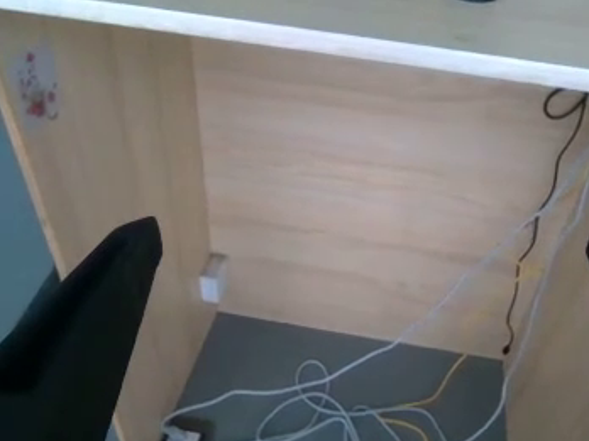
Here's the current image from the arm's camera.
Q1. what is distance of the spot at (364, 2) to the camera
Answer in a sentence.
A1. The distance between the lens and the spot at (364, 2) is 0.531 metres.

Q2. From the camera's viewpoint, is the spot at (542, 31) closer in than the spot at (159, 325)? Write 1 for yes and 0 for no.
A2. 1

Q3. What's the 3D distance the spot at (234, 9) to the spot at (427, 348)? Answer in a sentence.
A3. distance from the spot at (234, 9) to the spot at (427, 348) is roughly 1.056 metres

Q4. How far is the spot at (522, 252) from where the picture was taken? Answer in a sentence.
A4. The spot at (522, 252) has a depth from the camera of 1.125 metres.

Q5. does the spot at (427, 348) sit further than 2.6 metres away from the lens
Write 1 for yes and 0 for no.
A5. 0

Q6. distance the spot at (522, 252) and the spot at (542, 31)
Answer in a sentence.
A6. The straight-line distance between the spot at (522, 252) and the spot at (542, 31) is 0.718 metres.

Q7. For this image, determine the depth of the spot at (234, 9). Answer in a sentence.
A7. The depth of the spot at (234, 9) is 0.501 metres.

